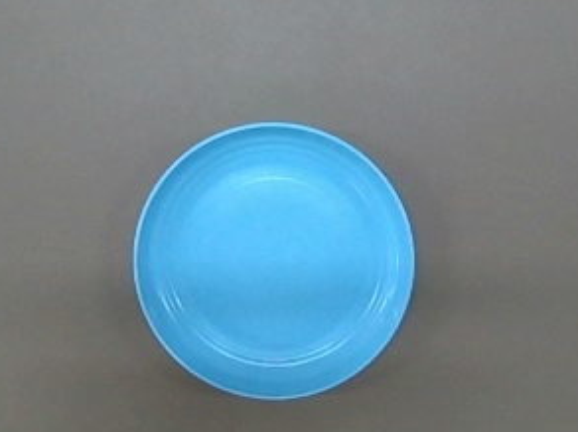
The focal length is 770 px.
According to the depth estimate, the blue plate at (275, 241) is 55.6cm from the camera.
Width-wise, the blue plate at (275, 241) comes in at 19.6cm.
